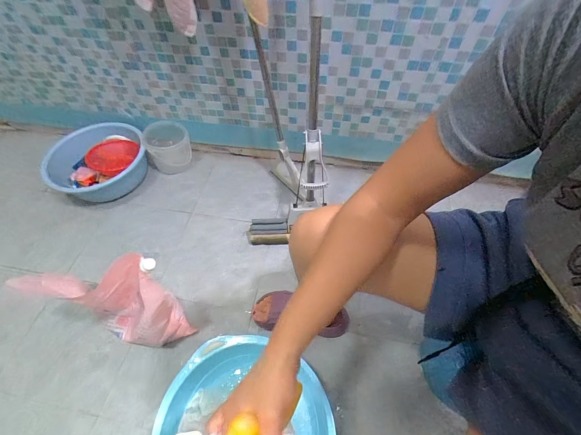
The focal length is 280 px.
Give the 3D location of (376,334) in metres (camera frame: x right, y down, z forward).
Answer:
(0.234, 0.320, 0.756)

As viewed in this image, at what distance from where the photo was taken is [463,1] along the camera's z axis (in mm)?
620

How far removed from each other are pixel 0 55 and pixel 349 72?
128.6 centimetres

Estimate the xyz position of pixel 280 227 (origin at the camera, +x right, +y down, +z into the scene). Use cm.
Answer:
(-3.2, 3.3, 88.8)

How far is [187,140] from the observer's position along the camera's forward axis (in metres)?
1.15

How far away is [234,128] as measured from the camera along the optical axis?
3.498 ft

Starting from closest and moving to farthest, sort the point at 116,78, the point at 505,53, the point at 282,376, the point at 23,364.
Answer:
the point at 505,53 → the point at 282,376 → the point at 23,364 → the point at 116,78

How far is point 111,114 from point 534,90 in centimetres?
137.1

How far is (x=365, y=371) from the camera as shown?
71.9 cm

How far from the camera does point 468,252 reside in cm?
42.5

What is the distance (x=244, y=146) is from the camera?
112.8 cm

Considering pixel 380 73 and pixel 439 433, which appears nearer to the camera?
pixel 439 433

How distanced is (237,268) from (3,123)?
5.125ft

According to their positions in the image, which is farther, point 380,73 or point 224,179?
point 224,179

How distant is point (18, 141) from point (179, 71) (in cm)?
112.2

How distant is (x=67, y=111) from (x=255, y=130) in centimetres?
84.6

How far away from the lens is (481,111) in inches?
8.98

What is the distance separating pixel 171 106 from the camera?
1.06 meters

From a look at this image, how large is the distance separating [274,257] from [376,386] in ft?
1.47

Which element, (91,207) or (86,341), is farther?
(91,207)

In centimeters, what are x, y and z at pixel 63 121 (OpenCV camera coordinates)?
(-102.6, -43.5, 125.5)

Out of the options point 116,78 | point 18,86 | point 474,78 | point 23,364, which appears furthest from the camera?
point 18,86

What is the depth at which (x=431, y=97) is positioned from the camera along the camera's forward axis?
0.81 m
